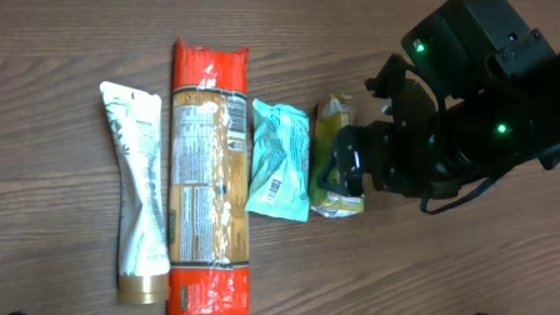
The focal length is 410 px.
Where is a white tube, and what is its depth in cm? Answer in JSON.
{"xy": [133, 105], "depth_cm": 40.2}
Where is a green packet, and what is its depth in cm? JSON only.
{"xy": [280, 164], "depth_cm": 44.1}
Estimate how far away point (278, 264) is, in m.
0.462
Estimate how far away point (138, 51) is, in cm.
44.4
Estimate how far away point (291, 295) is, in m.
0.462
